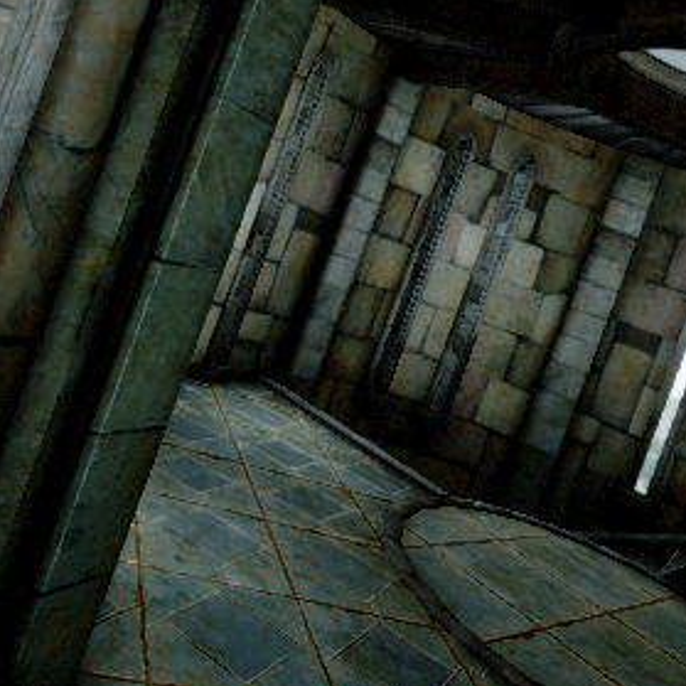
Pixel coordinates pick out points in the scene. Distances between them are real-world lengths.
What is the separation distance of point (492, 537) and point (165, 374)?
494 centimetres

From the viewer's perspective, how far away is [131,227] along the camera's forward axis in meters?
2.43

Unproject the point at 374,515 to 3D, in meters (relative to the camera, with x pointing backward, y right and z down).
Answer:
(-6.61, 0.24, 1.31)

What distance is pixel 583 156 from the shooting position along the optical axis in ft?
33.0

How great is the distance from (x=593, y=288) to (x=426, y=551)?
5.23 m

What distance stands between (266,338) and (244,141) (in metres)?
6.39

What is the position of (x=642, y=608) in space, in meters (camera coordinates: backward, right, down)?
(-6.92, 2.40, 2.07)

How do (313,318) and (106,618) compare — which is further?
(313,318)

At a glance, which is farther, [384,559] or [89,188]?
[384,559]

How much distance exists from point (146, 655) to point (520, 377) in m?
7.53

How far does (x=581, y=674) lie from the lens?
5345mm

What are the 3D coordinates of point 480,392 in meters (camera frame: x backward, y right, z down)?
(-10.57, 1.77, 0.56)

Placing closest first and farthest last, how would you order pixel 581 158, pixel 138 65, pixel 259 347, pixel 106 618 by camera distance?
pixel 138 65
pixel 106 618
pixel 259 347
pixel 581 158

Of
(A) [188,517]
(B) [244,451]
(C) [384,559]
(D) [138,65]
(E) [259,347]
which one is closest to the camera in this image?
(D) [138,65]

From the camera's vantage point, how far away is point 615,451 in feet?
34.3

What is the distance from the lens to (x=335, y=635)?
4623 millimetres

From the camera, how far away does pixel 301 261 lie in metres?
8.96

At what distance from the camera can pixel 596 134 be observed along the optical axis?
9.56 metres

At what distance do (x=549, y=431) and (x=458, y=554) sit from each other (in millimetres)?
4437

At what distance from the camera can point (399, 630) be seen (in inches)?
195

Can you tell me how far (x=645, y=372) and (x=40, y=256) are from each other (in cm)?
929

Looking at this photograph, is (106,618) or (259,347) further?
(259,347)

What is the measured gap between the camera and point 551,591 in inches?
256
